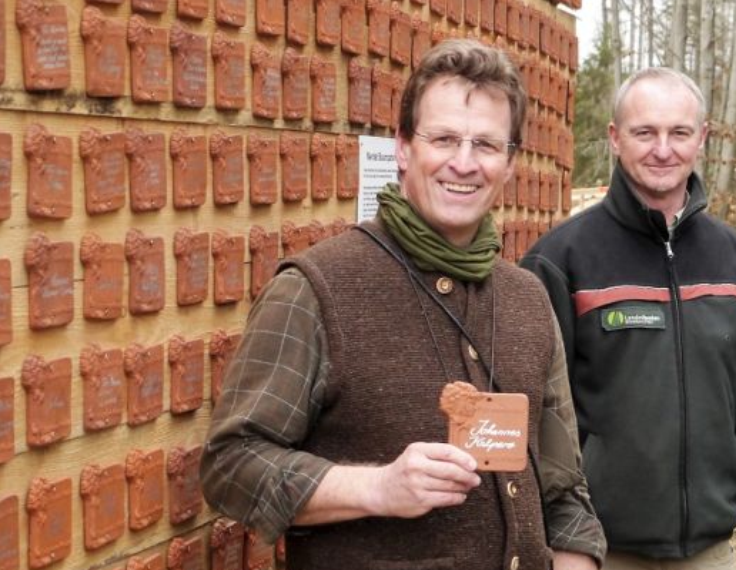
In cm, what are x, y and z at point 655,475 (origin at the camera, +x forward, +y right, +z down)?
(365, 78, 52)

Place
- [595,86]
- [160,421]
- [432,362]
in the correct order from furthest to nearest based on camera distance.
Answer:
[595,86], [160,421], [432,362]

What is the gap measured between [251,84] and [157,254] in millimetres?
653

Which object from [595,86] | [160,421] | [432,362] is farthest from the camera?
[595,86]

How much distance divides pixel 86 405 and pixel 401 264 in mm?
942

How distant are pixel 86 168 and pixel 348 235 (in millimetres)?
779

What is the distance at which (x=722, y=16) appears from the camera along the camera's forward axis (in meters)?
40.7

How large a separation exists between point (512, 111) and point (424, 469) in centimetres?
83

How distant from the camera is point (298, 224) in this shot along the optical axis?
4033mm

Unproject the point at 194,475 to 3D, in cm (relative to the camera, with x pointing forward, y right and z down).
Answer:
(354, -45, 50)

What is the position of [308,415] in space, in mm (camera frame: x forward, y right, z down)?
(2442, -106, 235)

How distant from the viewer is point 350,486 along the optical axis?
2.31 metres

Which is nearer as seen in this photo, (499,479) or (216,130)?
(499,479)

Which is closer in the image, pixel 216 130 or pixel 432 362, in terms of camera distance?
pixel 432 362

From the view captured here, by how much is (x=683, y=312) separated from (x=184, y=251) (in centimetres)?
136

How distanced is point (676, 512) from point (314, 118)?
156 cm

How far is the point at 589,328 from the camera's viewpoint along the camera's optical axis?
368 cm

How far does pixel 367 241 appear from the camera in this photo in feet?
8.52

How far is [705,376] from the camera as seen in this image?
145 inches

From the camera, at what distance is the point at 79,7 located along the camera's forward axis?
306cm

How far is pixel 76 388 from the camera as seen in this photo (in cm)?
309

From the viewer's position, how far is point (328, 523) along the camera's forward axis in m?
2.46

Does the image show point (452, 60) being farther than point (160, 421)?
No
